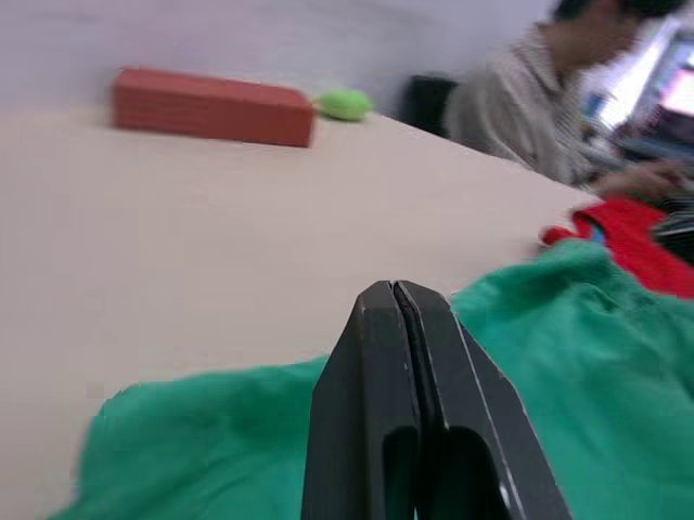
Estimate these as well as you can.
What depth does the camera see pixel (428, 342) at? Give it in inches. around 2.7 inches
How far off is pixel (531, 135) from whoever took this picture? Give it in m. around 0.913 metres
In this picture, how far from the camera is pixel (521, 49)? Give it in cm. around 99.4 centimetres
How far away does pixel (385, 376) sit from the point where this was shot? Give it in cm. around 6.3 centimetres
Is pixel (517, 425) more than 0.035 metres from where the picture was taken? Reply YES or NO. YES
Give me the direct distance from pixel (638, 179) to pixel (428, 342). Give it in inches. around 46.2 inches
